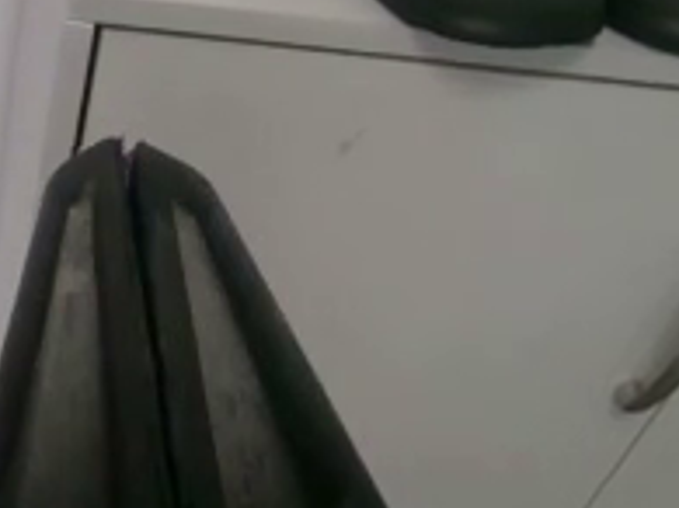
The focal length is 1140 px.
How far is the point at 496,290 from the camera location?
46.9 cm

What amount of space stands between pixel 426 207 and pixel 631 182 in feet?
0.244

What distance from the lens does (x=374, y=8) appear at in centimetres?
37.6

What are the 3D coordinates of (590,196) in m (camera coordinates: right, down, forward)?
(0.086, -0.021, 0.446)

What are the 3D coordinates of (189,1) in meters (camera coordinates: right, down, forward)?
(-0.046, -0.078, 0.347)

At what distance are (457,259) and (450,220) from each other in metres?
0.021

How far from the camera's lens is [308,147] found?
0.397 meters

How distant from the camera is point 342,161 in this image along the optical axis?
405 millimetres

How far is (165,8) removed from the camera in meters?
0.345

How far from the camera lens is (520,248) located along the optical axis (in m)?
0.455

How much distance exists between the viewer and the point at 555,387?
519 mm

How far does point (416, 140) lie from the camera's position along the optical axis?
40.7 cm

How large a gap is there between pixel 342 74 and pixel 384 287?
102 millimetres

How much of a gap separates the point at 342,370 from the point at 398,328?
0.099ft

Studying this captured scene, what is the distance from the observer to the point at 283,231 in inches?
16.52

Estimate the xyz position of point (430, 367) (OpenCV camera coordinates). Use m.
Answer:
(0.033, 0.046, 0.491)
